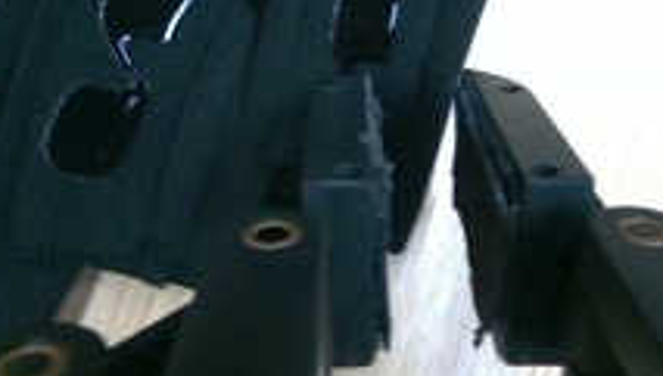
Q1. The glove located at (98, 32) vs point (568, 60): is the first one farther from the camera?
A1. No

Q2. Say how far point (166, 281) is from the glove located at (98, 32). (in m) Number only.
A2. 0.037

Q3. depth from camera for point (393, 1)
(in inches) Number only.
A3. 4.0

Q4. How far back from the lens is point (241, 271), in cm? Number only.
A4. 7.0

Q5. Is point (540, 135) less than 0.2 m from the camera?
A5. Yes

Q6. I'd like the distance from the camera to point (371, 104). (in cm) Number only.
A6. 9.8

